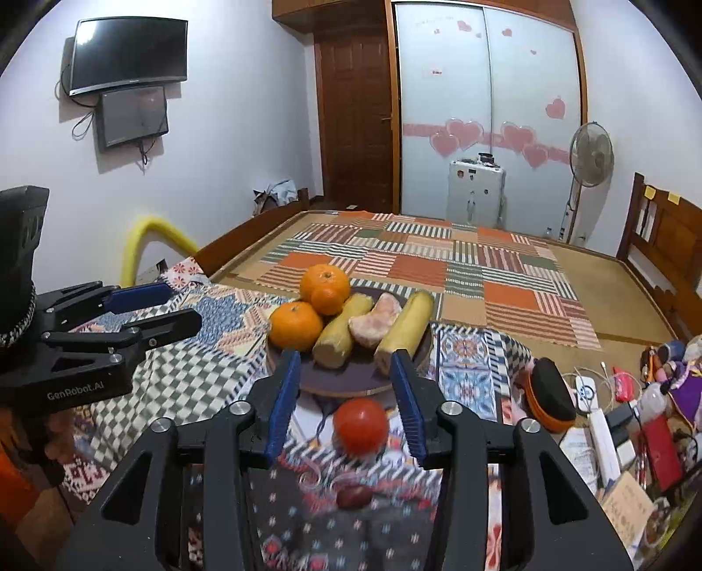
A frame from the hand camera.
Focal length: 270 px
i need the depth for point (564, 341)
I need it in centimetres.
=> 52.3 cm
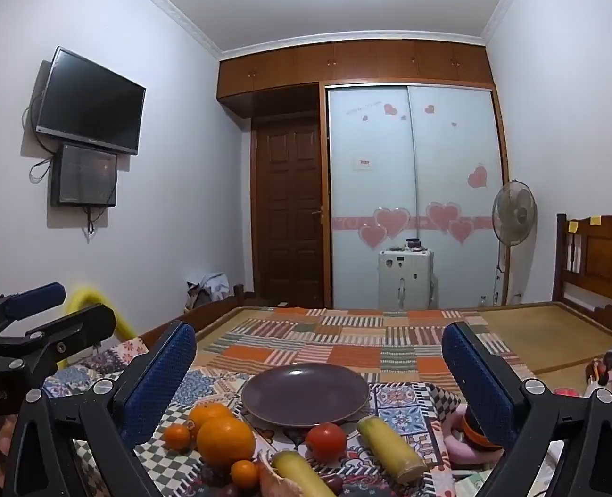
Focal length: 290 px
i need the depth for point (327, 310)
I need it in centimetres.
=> 152.3 cm
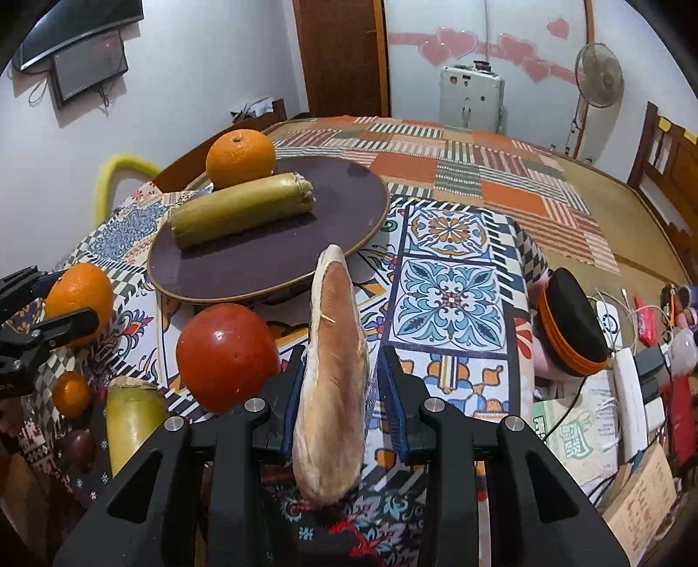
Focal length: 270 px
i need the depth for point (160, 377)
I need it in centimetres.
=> 12.8 cm
